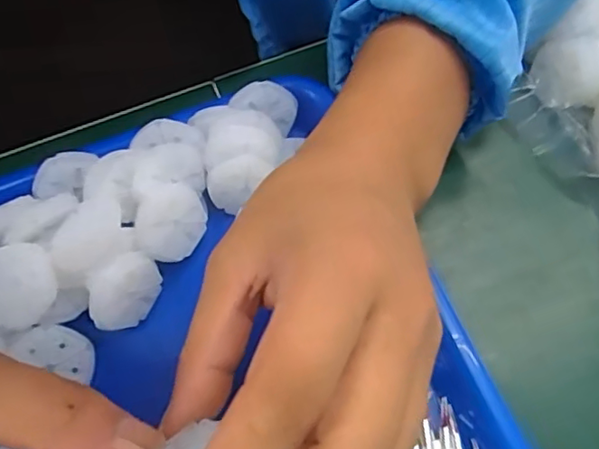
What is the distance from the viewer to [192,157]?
0.292m

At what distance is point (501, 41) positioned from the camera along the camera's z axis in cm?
25.4

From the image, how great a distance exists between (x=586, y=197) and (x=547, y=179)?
23mm

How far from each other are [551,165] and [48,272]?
0.268 m

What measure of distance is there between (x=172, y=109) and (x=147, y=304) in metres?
0.127

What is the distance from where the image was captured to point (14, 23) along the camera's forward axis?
0.299 meters

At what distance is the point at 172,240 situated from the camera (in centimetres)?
28.3

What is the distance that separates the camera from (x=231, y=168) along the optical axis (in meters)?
0.289

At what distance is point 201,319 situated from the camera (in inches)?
7.94

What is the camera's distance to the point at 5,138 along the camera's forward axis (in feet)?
1.076

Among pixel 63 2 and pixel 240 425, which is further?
pixel 63 2

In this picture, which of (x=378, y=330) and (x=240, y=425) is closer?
(x=240, y=425)

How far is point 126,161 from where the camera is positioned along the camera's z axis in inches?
11.07

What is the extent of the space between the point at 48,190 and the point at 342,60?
16.5 cm

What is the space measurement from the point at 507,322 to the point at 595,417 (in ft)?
0.194

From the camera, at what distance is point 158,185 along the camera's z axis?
0.925 ft

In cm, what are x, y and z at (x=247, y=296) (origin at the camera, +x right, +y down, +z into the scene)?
(-1.8, 2.5, 19.9)

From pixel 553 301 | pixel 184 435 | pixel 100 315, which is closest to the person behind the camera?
pixel 184 435

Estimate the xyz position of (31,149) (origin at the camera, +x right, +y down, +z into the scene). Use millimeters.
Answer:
(-155, -44, 337)

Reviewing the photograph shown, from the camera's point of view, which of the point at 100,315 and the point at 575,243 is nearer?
the point at 100,315

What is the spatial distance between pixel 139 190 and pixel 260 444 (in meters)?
0.170

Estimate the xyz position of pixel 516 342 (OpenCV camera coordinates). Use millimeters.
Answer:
(113, 62, 298)

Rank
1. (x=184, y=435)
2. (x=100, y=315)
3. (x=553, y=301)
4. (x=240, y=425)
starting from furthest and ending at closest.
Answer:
(x=553, y=301)
(x=100, y=315)
(x=184, y=435)
(x=240, y=425)
